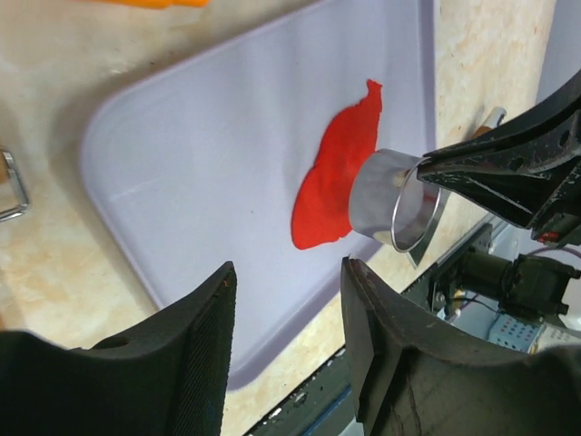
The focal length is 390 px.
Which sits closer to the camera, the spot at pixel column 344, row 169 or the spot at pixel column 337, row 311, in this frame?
spot at pixel column 344, row 169

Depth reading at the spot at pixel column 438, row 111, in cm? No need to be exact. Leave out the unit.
41

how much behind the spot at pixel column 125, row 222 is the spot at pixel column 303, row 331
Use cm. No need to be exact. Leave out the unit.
15

